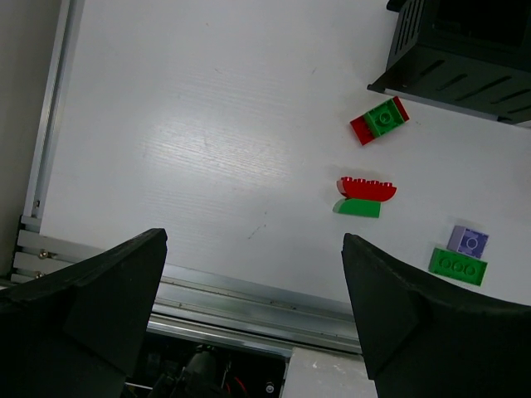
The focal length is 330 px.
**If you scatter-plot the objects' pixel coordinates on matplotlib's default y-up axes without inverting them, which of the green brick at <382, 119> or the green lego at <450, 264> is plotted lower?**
the green brick

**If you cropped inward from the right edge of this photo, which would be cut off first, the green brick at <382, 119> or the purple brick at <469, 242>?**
the purple brick

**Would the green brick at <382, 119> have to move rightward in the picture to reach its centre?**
no

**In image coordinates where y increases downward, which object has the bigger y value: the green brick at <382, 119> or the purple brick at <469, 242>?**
the purple brick

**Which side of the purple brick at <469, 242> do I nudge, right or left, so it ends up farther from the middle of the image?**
left

